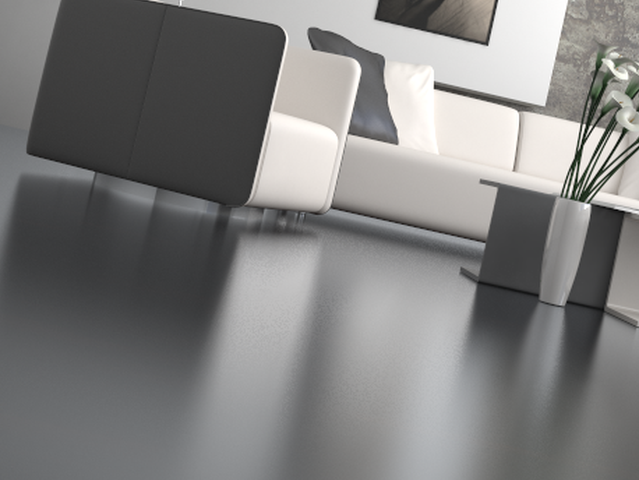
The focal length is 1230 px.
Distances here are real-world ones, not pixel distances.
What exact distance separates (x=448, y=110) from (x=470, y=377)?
4076 mm

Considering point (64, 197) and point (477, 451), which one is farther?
point (64, 197)

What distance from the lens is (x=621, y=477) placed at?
148 cm

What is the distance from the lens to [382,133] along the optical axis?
219 inches

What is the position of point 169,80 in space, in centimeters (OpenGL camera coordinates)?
(-50, 54, -409)

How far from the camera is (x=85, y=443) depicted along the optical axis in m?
1.11

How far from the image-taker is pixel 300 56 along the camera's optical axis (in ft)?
15.4

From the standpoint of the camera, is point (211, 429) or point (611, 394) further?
point (611, 394)

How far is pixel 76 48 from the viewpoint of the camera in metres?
4.23

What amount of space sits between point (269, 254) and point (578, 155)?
105 centimetres

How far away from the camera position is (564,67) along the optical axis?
8.04 meters

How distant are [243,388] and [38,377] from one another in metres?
0.27

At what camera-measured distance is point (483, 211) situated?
535 cm

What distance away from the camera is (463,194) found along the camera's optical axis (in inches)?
210

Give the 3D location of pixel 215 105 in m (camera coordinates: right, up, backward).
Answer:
(-0.34, 0.44, -4.03)

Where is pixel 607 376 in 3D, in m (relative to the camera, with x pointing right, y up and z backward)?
(0.54, -0.25, -2.35)

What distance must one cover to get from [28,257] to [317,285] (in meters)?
0.78

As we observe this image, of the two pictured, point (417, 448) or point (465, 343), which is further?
point (465, 343)

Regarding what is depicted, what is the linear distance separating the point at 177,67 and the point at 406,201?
5.10 ft

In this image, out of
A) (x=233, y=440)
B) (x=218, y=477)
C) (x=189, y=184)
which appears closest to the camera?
(x=218, y=477)

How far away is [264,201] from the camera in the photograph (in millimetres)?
4119

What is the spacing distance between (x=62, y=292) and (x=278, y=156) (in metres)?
2.29

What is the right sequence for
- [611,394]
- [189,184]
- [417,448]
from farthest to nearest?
[189,184], [611,394], [417,448]
